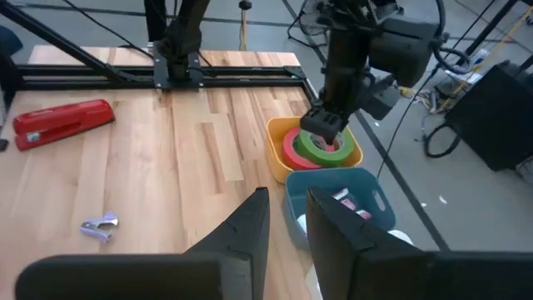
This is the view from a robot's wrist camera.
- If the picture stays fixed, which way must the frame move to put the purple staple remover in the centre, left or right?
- Left
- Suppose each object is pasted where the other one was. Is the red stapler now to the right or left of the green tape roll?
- Right
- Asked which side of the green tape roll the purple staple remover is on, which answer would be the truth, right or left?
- Left
